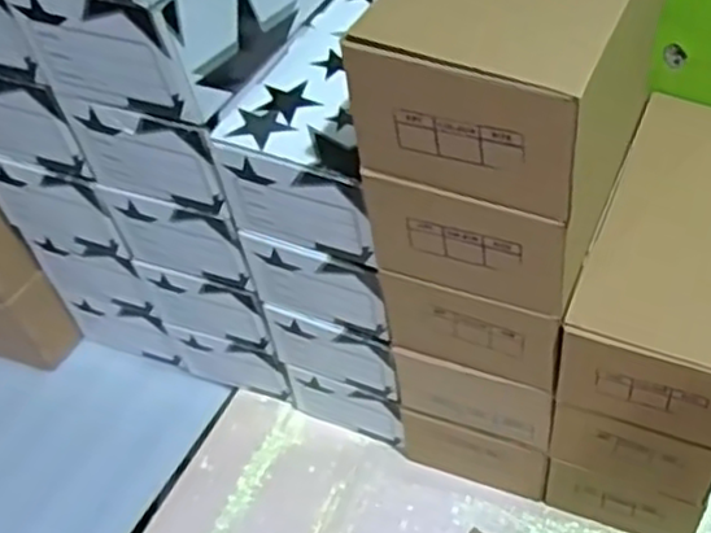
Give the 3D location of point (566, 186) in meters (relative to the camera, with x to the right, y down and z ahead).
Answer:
(0.122, -0.046, 0.453)

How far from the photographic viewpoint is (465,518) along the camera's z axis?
787 millimetres

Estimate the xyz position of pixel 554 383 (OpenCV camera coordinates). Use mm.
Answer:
(153, 90, 610)

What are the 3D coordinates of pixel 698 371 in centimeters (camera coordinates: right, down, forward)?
(23.3, 7.3, 52.2)

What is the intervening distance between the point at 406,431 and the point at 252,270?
221 millimetres

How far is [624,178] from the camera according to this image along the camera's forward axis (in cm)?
62.6

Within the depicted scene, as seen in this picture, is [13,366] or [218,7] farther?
[13,366]

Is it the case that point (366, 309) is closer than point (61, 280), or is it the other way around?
point (366, 309)

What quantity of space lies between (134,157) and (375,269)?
19.7 cm

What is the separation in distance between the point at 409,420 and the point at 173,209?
28.3 centimetres

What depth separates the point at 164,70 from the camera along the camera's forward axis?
553 millimetres

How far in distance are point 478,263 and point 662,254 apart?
0.494 feet

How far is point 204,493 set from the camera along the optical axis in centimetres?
84.4

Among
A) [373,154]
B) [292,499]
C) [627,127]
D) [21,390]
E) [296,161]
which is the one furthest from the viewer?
[21,390]

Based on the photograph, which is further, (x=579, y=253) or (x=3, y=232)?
(x=3, y=232)

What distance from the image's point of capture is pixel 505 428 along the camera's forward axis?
69.4 cm

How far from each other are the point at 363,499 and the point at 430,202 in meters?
0.397

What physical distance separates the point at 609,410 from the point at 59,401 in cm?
59.0

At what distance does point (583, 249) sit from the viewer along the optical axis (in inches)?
22.90

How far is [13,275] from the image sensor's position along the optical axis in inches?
33.95

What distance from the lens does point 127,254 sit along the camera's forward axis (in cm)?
77.6

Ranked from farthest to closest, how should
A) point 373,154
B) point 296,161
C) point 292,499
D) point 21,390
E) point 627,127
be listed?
point 21,390 → point 292,499 → point 627,127 → point 296,161 → point 373,154

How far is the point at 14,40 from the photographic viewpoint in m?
0.611
